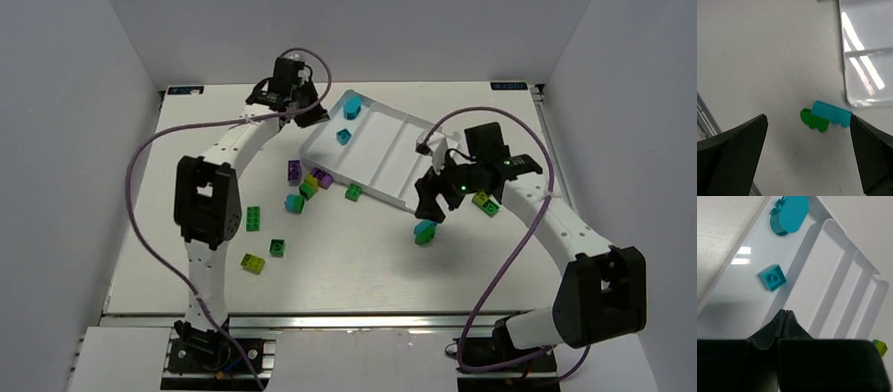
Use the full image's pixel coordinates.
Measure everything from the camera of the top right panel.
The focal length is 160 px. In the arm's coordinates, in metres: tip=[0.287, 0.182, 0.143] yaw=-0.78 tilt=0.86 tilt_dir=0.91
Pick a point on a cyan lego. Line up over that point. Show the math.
Cyan lego: at (832, 113)
Where the gripper would land: (819, 109)
Gap right in the picture: about 0.019 m
Gap up in the picture: about -0.005 m
Picture right, in the arm's axes = (cos(yaw), sin(yaw)) = (cos(-0.78), sin(-0.78)) = (0.711, -0.703)
Picture up, in the arm's axes = (-sin(yaw), cos(yaw)) = (0.703, 0.711)
Move = gap right * picture right + gap up * picture up = 0.019 * (0.711, -0.703) + (-0.005) * (0.703, 0.711) = (0.010, -0.017) m
New position = tip + move = (0.287, 0.182) + (0.010, -0.017) = (0.297, 0.165) m
Length of the move = sqrt(0.010^2 + (-0.017)^2) = 0.01972 m
Lined up before the move (within 0.02 m)? 0.01972 < 0.02, so yes
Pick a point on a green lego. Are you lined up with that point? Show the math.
Green lego: at (814, 119)
Where the gripper would land: (819, 109)
Gap right in the picture: about -0.008 m
Gap up in the picture: about -0.016 m
Picture right, in the arm's axes = (cos(yaw), sin(yaw)) = (cos(-0.78), sin(-0.78)) = (0.711, -0.703)
Picture up, in the arm's axes = (-sin(yaw), cos(yaw)) = (0.703, 0.711)
Move = gap right * picture right + gap up * picture up = -0.008 * (0.711, -0.703) + (-0.016) * (0.703, 0.711) = (-0.017, -0.006) m
New position = tip + move = (0.287, 0.182) + (-0.017, -0.006) = (0.270, 0.176) m
Length of the move = sqrt((-0.017)^2 + (-0.006)^2) = 0.018 m
Lined up (within 0.02 m)? 0.018 < 0.02, so yes
